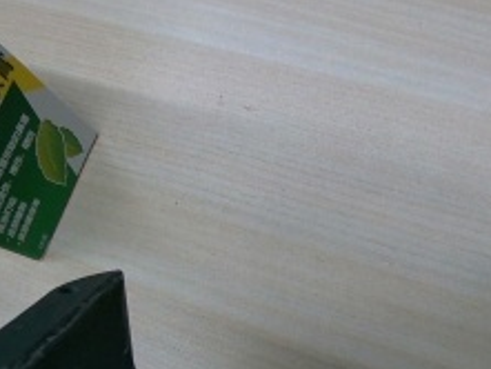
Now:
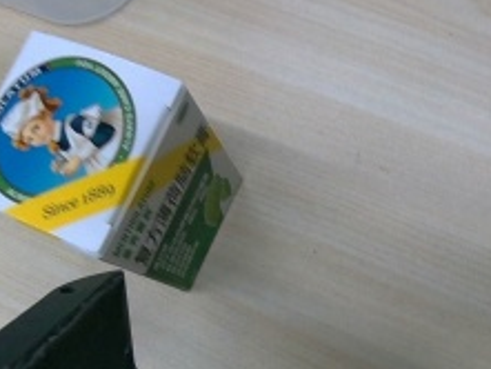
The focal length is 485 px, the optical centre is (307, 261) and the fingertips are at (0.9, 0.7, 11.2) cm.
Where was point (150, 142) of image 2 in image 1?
out of view
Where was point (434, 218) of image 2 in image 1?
[305, 154]
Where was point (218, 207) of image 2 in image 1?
[64, 163]
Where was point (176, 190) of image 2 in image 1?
out of view
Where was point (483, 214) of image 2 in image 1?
[358, 144]
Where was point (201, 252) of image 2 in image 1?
[48, 214]
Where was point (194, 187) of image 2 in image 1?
[6, 129]
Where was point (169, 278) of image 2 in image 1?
out of view
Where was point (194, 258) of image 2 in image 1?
[37, 220]
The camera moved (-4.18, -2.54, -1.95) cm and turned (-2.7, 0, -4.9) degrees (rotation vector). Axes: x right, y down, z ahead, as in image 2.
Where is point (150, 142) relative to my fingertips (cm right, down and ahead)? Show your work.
Same point in image 1: out of view, so can't triangulate
Estimated depth ≈ 11.4 cm
Right of the camera = (x - centre x) · depth / focal length = (150 - 307) · 11.4 / 485 = -3.7 cm
Down from the camera = (y - centre y) · depth / focal length = (142 - 261) · 11.4 / 485 = -2.8 cm
Offset = (right, down, depth) - fingertips = (-3.7, -2.8, 11.4) - (0.9, 0.7, 11.2) = (-4.6, -3.5, 0.2) cm
Would closing now pinch that exact spot? no
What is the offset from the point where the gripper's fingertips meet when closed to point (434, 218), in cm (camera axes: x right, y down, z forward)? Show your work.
Same point in image 1: (305, 154)
Lens distortion: small
Without the rotation = (305, 154) rotated by (2.7, 0, 4.9) degrees = (315, 130)
Parallax in x = 315 - 434 = -119 px
Pixels from centre = 315 - 307 = 8 px
Depth = (focal length · move right - pixels from centre · move ahead) / parallax = (485 · (-4.18) - 8 · (-1.95)) / (-119) = (-2027.3 - (-15.6)) / (-119) = -2011.7 / (-119) = 16.9 cm
Right of the camera = (x - centre x) · depth / focal length = (434 - 307) · 16.9 / 485 = 4.4 cm
Down from the camera = (y - centre y) · depth / focal length = (218 - 261) · 16.9 / 485 = -1.5 cm
Offset = (right, down, depth) - fingertips = (4.4, -1.5, 16.9) - (0.9, 0.7, 11.2) = (3.5, -2.2, 5.7) cm
Would closing now pinch that exact spot? no
